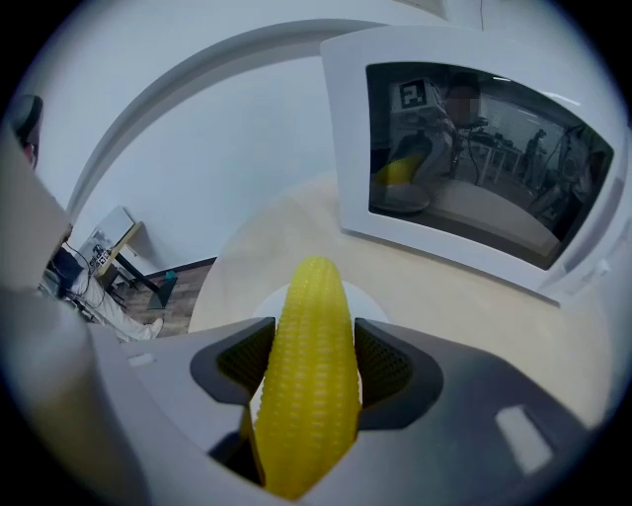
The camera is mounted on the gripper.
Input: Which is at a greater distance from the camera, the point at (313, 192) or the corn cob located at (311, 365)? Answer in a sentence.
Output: Out of the point at (313, 192) and the corn cob located at (311, 365), the one further from the camera is the point at (313, 192).
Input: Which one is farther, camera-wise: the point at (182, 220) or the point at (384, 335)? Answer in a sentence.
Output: Depth comparison of the point at (182, 220) and the point at (384, 335): the farther is the point at (182, 220).
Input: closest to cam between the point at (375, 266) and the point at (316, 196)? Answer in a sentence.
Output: Looking at the point at (375, 266) and the point at (316, 196), the camera sits closer to the point at (375, 266).
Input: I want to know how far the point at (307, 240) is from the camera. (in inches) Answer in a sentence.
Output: The distance from the camera to the point at (307, 240) is 10.3 inches.
